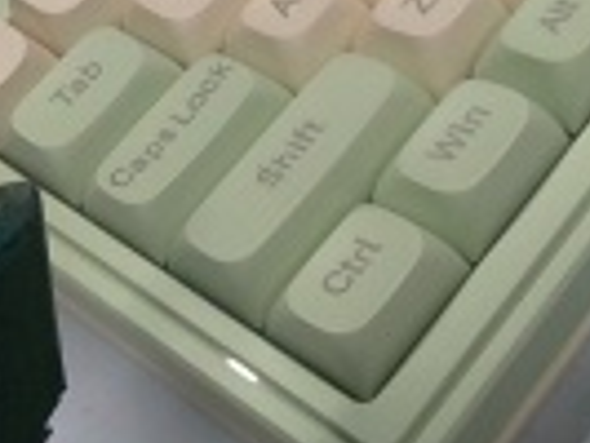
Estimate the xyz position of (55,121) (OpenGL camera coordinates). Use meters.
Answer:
(-0.036, 0.015, -0.149)

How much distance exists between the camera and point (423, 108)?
0.449 feet

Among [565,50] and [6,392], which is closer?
[6,392]

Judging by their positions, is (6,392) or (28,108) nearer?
(6,392)

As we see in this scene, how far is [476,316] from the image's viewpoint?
4.75 inches

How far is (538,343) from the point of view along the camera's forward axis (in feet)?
0.405

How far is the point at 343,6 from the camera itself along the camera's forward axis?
148 mm

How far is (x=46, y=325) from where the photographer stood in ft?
0.346

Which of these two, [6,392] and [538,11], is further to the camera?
[538,11]

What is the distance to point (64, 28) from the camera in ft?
0.527

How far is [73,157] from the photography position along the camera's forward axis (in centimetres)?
14.7

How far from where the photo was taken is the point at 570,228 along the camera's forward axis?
4.94 inches

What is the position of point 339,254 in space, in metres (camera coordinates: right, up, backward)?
(0.006, -0.004, -0.124)

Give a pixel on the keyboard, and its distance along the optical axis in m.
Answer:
(379, 59), 0.142 m

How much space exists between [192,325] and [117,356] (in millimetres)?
35

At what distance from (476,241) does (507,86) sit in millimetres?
24

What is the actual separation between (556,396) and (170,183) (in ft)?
0.205

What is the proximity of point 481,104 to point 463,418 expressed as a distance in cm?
4.2
